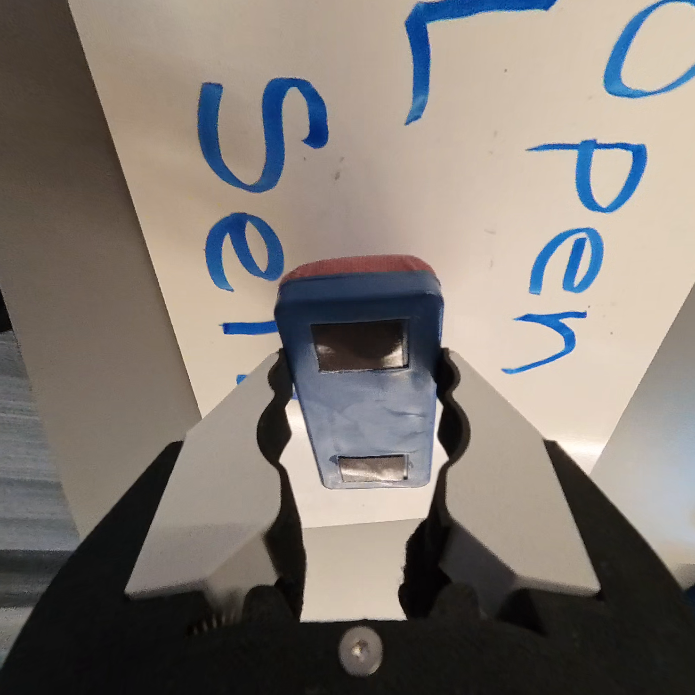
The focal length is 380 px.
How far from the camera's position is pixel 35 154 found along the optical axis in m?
0.14

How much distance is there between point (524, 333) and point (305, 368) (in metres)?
0.11

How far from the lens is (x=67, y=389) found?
0.18 meters

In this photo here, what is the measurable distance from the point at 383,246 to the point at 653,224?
0.364 feet

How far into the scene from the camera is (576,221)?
0.15 m

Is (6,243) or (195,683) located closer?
(195,683)

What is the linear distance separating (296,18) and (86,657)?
0.506 feet

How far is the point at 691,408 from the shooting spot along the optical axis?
210mm

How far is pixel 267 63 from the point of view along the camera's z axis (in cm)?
12.5

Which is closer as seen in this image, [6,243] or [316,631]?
[316,631]

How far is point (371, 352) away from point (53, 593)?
0.319 feet

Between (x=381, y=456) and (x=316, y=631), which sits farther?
(x=381, y=456)

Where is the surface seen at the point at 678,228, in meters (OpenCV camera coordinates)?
(0.138, -0.048, 0.156)

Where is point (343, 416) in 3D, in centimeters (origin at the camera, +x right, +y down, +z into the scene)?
(0.0, 2.9, 14.8)

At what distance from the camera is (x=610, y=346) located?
0.601ft

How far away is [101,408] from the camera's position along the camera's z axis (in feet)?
0.61

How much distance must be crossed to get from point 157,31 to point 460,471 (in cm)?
14.5

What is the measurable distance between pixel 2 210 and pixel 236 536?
0.15m

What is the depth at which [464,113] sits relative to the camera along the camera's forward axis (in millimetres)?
133

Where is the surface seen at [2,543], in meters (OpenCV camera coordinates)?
(-1.236, 0.721, 1.367)

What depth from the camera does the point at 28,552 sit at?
140.1cm
